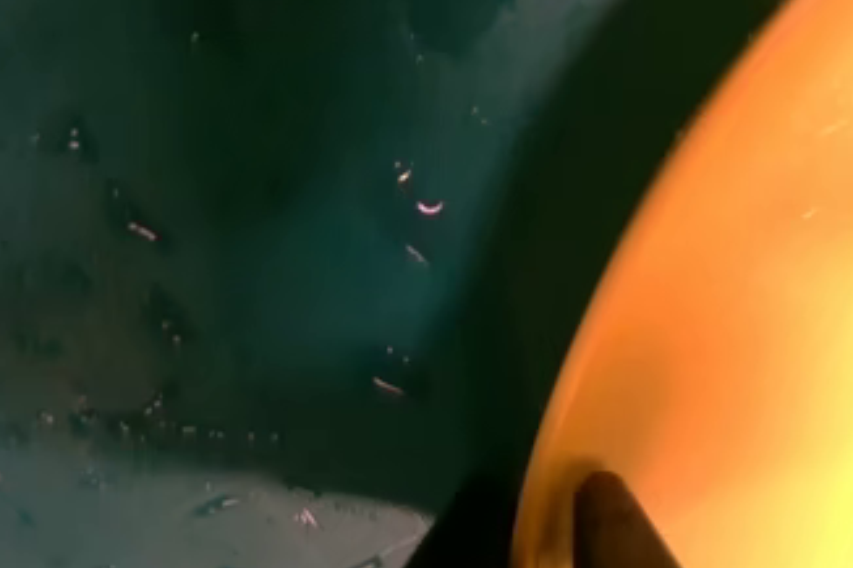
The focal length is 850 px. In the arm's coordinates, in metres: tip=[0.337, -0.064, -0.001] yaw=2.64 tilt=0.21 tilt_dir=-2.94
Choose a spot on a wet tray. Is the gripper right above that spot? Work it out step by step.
Wet tray: pixel (14, 132)
Spot straight below the gripper: (535, 512)
Error right in the picture ≈ -0.047 m
Error up in the picture ≈ 0.045 m
Picture right, in the arm's axes = (cos(yaw), sin(yaw)) = (cos(2.64), sin(2.64)) = (-0.877, 0.481)
Picture up, in the arm's axes = (-sin(yaw), cos(yaw)) = (-0.481, -0.877)
Move = error right × picture right + error up × picture up = -0.047 × (-0.877, 0.481) + 0.045 × (-0.481, -0.877) = (0.020, -0.062) m
Target = tip + move = (0.337, -0.064) + (0.020, -0.062) = (0.357, -0.126) m
Distance to move = √(0.020² + (-0.062)²) = 0.065 m
Lined up (within 0.02 m)? 0.065 ≥ 0.02, so no
